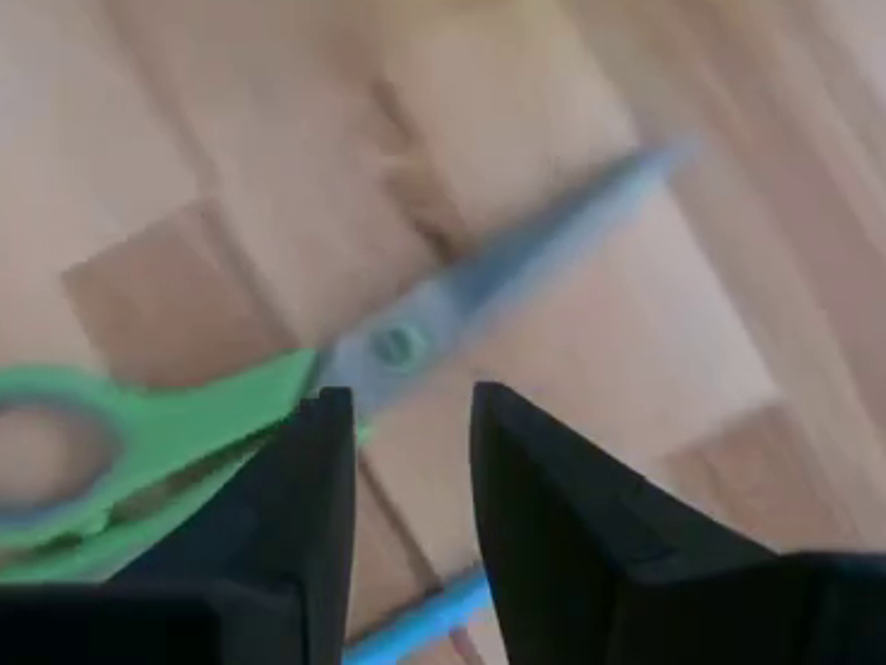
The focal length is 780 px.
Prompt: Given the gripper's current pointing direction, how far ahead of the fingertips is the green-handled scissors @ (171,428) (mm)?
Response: approximately 50 millimeters

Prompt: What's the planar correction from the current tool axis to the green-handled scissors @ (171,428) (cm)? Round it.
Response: 5 centimeters left and 3 centimeters down

